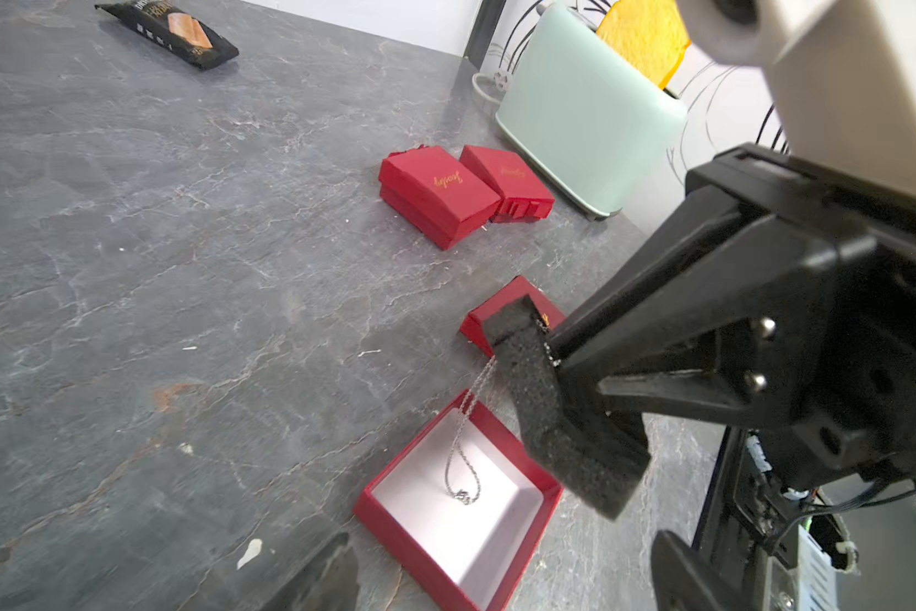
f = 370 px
**Suppose you drive the end effector forward by 69 cm. Would you still come up short of the red case at column 501, row 168?
Options: Yes | No**
No

**From the wrist camera view, is the square red cardboard box at column 464, row 549 on the gripper's left side?
Options: No | Yes**
Yes

**Should the end effector go left or right so it's aligned with the red jewelry box at column 431, row 189?
Options: right | left**
left

